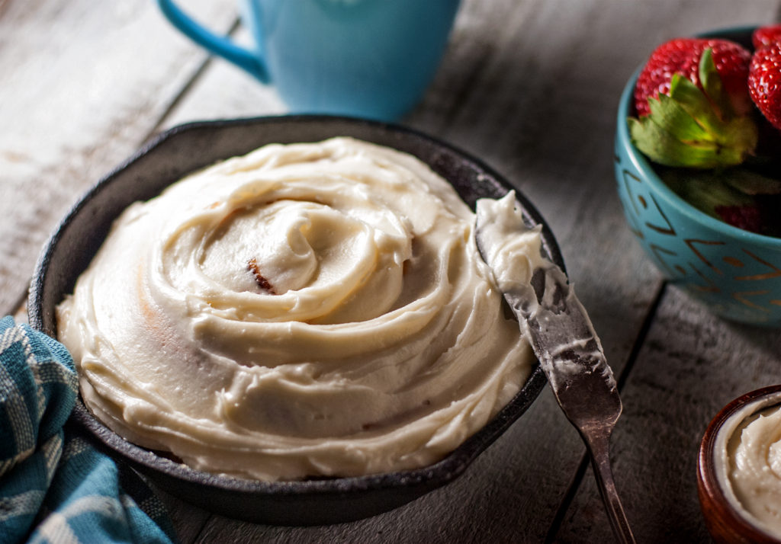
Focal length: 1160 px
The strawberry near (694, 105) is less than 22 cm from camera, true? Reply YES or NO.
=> NO
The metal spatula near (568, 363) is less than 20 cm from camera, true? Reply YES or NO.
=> NO
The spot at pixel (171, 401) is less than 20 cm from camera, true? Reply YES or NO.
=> NO
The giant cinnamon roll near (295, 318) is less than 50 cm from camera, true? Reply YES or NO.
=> YES
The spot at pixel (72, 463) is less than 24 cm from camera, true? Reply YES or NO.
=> NO
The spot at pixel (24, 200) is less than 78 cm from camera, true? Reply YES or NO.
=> YES
